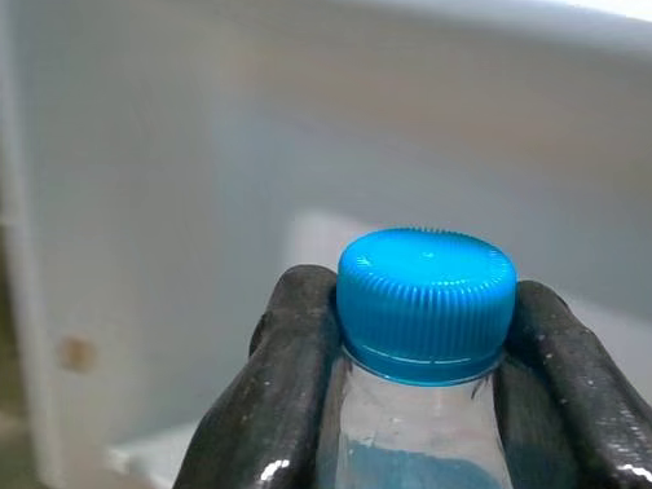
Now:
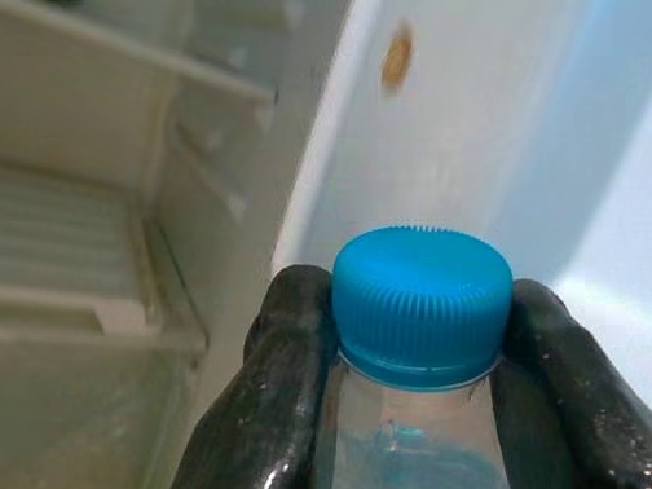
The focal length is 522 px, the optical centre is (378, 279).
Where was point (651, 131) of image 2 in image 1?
hidden
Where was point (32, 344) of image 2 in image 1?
out of view
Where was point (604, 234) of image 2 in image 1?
hidden
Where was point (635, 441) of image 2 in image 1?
on the gripper
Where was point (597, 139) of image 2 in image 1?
[236, 331]
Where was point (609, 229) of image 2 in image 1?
hidden
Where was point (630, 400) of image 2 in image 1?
on the gripper
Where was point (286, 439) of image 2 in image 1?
on the gripper
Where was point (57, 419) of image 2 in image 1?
out of view
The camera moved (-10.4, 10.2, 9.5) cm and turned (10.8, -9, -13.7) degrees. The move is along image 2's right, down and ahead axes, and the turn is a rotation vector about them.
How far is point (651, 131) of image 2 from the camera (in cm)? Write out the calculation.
Match in image 1: hidden, so can't triangulate
Depth ≈ 14.9 cm
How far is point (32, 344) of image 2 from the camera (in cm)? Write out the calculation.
Match in image 1: out of view, so can't triangulate
Depth ≈ 31.7 cm
